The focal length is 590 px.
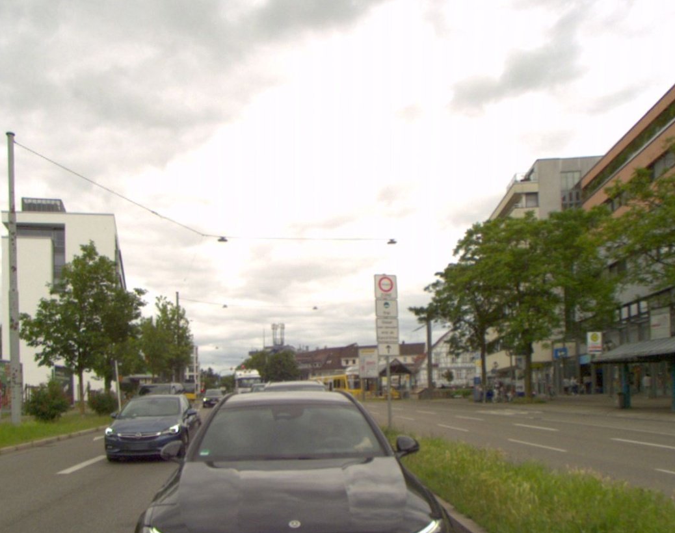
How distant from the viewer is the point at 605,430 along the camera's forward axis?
20.9 m

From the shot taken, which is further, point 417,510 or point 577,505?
point 577,505

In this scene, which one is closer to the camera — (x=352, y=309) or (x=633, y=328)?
(x=352, y=309)

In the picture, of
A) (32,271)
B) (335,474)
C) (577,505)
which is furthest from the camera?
(32,271)

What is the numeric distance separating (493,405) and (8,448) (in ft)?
101

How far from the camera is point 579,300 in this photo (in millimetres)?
37711

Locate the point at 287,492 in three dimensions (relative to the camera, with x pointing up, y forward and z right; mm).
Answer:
(-1537, 3812, -352)

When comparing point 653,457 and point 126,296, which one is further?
point 126,296

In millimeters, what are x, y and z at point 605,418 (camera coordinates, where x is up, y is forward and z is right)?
(-6973, 27137, 11955)

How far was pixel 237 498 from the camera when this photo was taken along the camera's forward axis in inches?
138

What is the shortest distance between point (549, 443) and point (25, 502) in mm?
13458

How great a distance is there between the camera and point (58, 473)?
36.5 ft

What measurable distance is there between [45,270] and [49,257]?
171 cm

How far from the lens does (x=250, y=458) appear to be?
526 centimetres

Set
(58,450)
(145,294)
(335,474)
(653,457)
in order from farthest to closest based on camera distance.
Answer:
(145,294) → (58,450) → (653,457) → (335,474)

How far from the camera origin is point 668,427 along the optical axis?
22.1m

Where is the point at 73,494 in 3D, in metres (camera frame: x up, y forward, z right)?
(-3.70, 8.82, -4.34)

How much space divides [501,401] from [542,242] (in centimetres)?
1159

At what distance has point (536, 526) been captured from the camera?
489 cm

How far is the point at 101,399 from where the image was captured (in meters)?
29.9

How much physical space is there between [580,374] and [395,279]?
4370cm

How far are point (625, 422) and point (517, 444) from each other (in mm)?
11236

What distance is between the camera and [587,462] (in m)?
12.5
